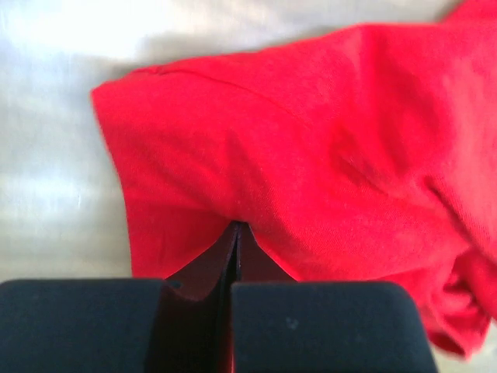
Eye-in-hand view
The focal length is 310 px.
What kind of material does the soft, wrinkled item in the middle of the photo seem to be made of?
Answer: Fabric
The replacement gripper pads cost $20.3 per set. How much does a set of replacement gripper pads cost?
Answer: $20.3
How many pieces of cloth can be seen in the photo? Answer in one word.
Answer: One
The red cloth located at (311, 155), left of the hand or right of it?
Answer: right
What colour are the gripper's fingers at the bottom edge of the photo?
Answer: Black or dark grey
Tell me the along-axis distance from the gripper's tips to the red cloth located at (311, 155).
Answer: 0.8 in
